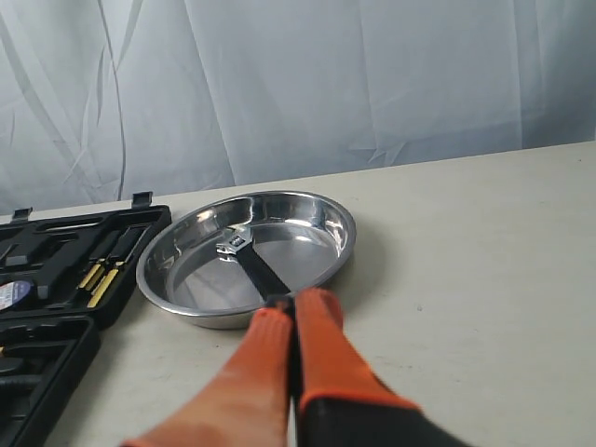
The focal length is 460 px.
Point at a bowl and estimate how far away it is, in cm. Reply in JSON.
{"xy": [312, 234], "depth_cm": 54.3}
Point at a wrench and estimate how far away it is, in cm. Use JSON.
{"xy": [250, 263], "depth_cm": 51.1}
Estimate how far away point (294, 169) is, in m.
0.776
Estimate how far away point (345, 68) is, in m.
0.685
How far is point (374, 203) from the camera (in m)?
0.581
